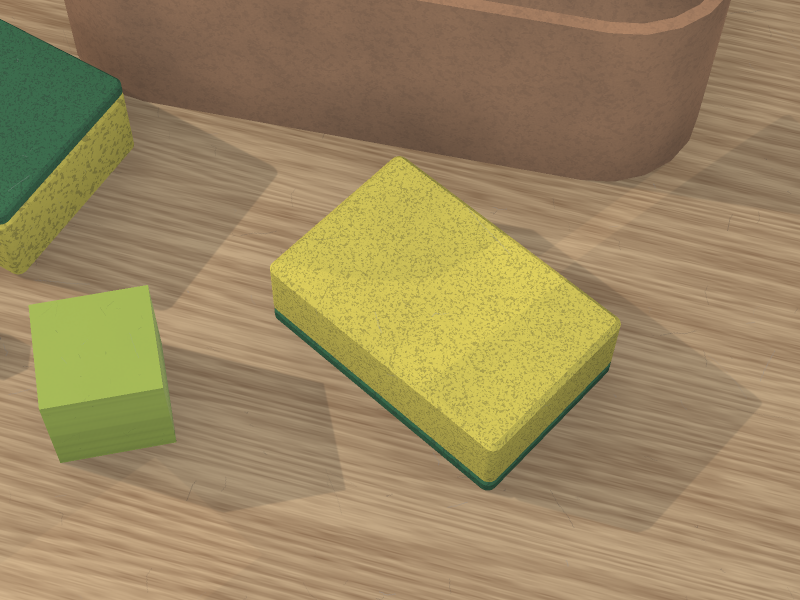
Estimate the distance from the camera to the block near <101, 374>.
=> 20.3 in
Looking at the block near <101, 374>, how wide is it?
=> 1.7 in
What's the end-to-end length of the sponge near <444, 320>?
=> 4.3 in
